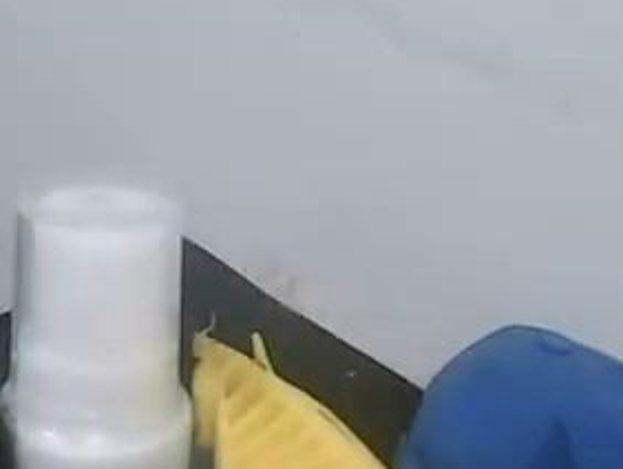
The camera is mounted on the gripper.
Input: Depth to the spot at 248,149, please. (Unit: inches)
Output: ~30.7 inches
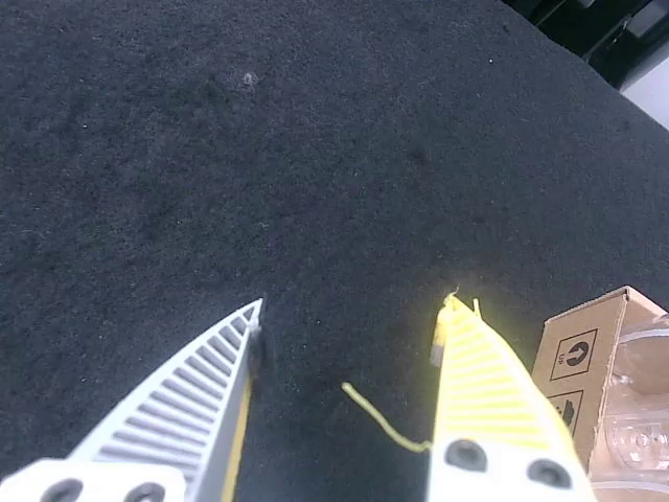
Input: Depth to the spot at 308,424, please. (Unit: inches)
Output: ~7.8 inches
